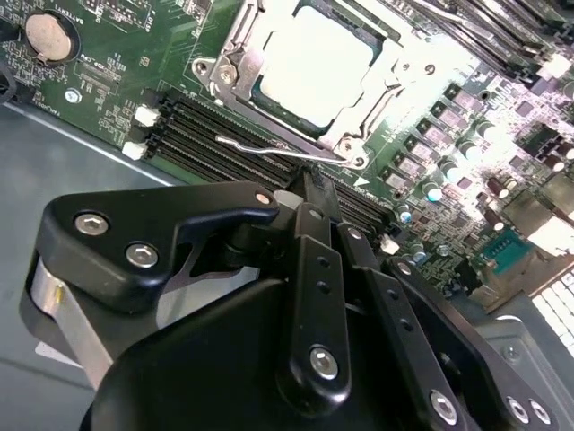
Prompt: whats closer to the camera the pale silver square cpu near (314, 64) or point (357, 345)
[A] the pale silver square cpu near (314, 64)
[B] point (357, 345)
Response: B

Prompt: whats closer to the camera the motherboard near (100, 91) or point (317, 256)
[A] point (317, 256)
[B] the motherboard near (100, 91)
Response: A

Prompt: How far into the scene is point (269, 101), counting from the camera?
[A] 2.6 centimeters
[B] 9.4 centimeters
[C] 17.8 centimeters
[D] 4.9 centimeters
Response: C

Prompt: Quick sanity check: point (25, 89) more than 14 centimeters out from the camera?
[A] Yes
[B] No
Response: A

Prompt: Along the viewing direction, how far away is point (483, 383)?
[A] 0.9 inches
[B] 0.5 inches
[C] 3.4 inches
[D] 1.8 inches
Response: C

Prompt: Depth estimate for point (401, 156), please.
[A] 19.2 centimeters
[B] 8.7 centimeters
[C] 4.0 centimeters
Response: A

